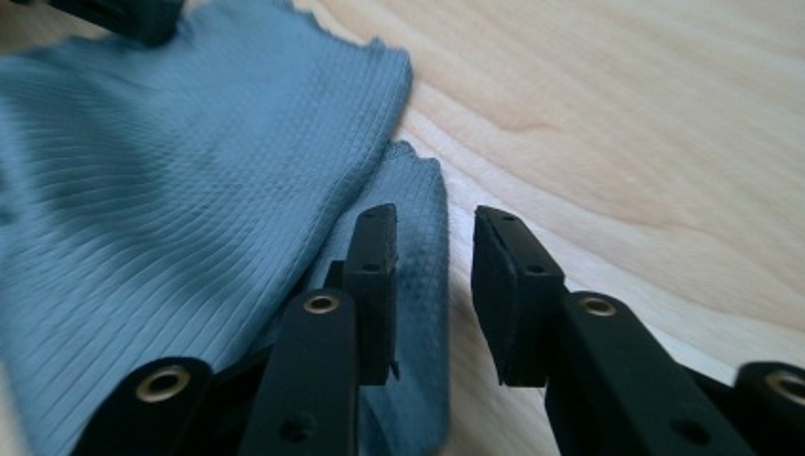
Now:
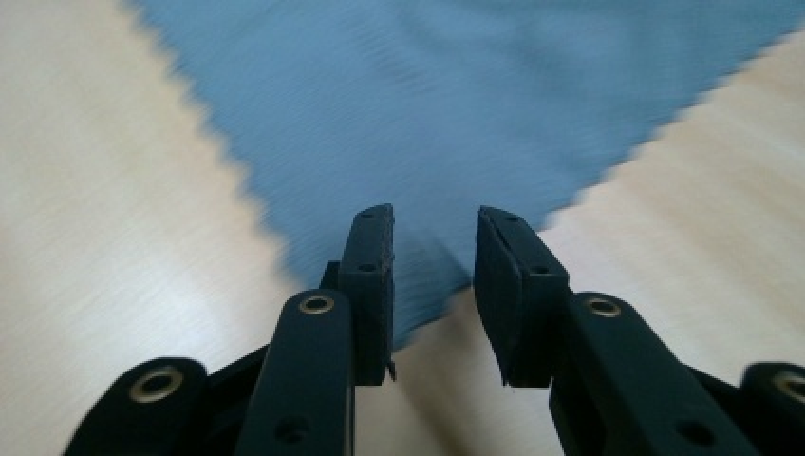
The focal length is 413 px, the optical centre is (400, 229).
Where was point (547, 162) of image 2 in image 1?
out of view
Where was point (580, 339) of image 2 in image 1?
on the gripper
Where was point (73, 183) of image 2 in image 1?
out of view
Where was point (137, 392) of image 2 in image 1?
on the gripper
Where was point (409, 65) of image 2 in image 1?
hidden
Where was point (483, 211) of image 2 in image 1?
on the gripper
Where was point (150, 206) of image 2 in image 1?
out of view
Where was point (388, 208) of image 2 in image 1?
on the gripper
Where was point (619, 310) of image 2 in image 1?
on the gripper
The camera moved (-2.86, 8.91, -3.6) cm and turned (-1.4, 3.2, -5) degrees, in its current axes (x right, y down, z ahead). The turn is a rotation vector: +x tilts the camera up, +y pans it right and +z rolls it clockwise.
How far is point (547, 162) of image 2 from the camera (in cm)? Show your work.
Same point in image 1: out of view, so can't triangulate
Depth by eye: about 13.3 cm
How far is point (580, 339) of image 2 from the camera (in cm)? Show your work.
Same point in image 1: it moves with the camera, so can't triangulate
Depth by eye: about 6.1 cm
